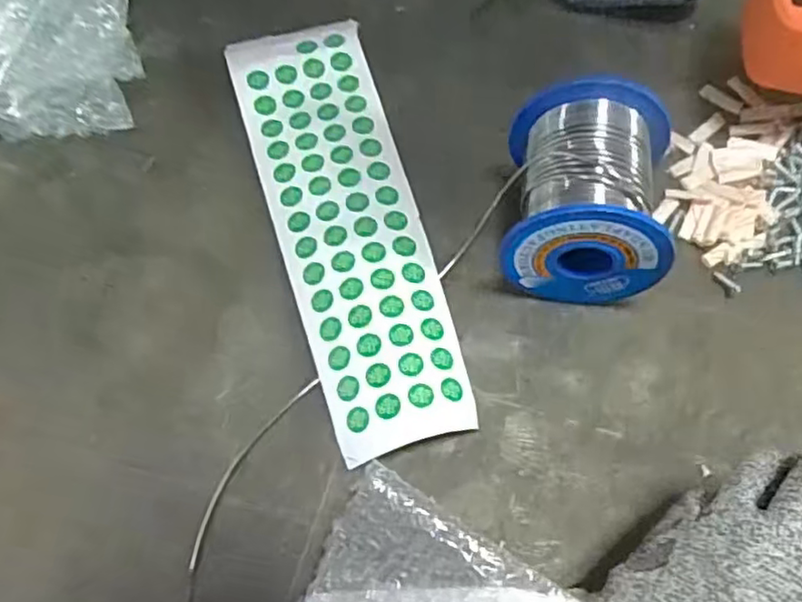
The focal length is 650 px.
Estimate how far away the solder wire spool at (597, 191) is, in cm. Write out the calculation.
Edge pixels: (587, 78), (587, 305)
Physical span ≈ 9.2 cm
Apparent span = 305 - 78 = 227 px
Distance from the camera = focal length * physical span / apparent span = 650 * 9.2 / 227 = 26.3 cm
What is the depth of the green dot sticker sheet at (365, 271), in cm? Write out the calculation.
Edge pixels: (289, 33), (411, 445)
Physical span ≈ 18.3 cm
Apparent span = sqrt((411 - 289)^2 + (445 - 33)^2) = 430 px
Distance from the camera = focal length * physical span / apparent span = 650 * 18.3 / 430 = 27.7 cm
